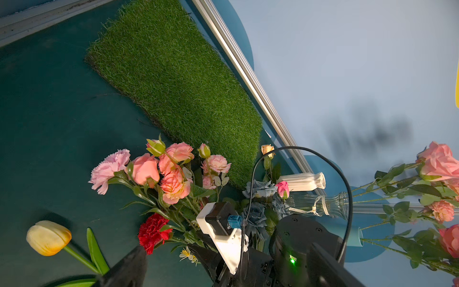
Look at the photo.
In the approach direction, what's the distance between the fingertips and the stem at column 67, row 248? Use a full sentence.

The approach depth from the fingertips to the stem at column 67, row 248 is about 8.5 centimeters.

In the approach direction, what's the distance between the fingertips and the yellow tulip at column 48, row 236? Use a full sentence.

The approach depth from the fingertips to the yellow tulip at column 48, row 236 is about 7.8 centimeters.

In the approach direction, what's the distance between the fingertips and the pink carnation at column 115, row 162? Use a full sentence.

The approach depth from the fingertips to the pink carnation at column 115, row 162 is about 14.9 centimeters.

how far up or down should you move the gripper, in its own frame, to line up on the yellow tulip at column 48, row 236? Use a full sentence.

For the arm to point straight at the yellow tulip at column 48, row 236, its up/down shift in gripper coordinates is 9.3 centimeters down.

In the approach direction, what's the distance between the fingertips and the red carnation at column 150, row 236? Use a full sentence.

The approach depth from the fingertips to the red carnation at column 150, row 236 is about 12.0 centimeters.

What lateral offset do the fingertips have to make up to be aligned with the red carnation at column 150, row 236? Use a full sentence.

Lining my fingers up with the red carnation at column 150, row 236 takes a sideways move of 12.7 centimeters to the left.

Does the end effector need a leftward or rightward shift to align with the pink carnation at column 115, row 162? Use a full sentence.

The lateral correction needed for the pink carnation at column 115, row 162 is to the left.

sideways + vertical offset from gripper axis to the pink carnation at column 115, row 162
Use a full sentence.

In the tool frame, pointing the fingers straight at the pink carnation at column 115, row 162 calls for a shift of 16.7 centimeters to the left and 3.0 centimeters down.

